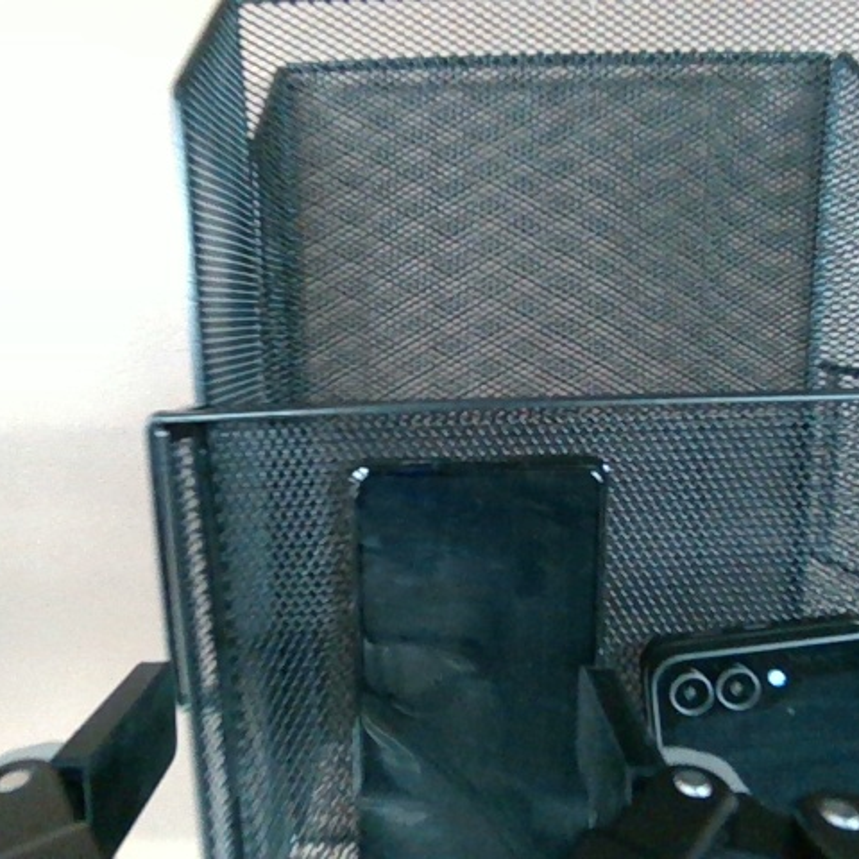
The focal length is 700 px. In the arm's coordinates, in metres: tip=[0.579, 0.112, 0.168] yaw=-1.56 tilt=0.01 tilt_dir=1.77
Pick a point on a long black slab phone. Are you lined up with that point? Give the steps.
Long black slab phone: at (469, 645)
Spot straight below the gripper: (391, 623)
Offset right in the picture ≈ 0.023 m
Offset up in the picture ≈ -0.007 m
Picture right, in the arm's axes = (cos(yaw), sin(yaw)) = (cos(-1.56), sin(-1.56)) = (0.011, -1.000)
Picture up, in the arm's axes = (-sin(yaw), cos(yaw)) = (1.000, 0.011)
Move = offset right × picture right + offset up × picture up = 0.023 × (0.011, -1.000) + (-0.007) × (1.000, 0.011) = (-0.007, -0.023) m
New position = tip + move = (0.579, 0.112) + (-0.007, -0.023) = (0.572, 0.089) m
Distance to move = √((-0.007)² + (-0.023)²) = 0.024 m
Lined up (within 0.02 m)? 0.024 ≥ 0.02, so no
